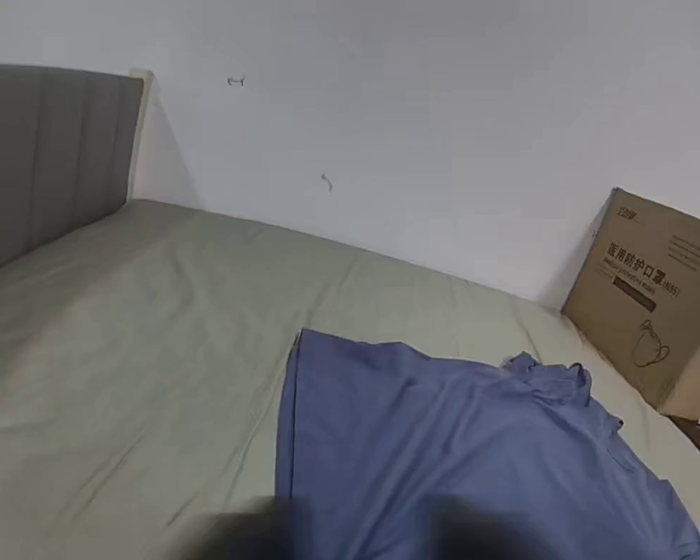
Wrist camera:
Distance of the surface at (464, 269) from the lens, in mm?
Approximately 1289 mm
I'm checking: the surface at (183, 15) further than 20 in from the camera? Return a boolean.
True
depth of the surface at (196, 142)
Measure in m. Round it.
Approximately 1.11 m
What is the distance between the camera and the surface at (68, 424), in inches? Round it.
Approximately 13 in
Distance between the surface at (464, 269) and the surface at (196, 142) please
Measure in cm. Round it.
Approximately 92 cm
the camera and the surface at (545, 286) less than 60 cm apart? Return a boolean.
False
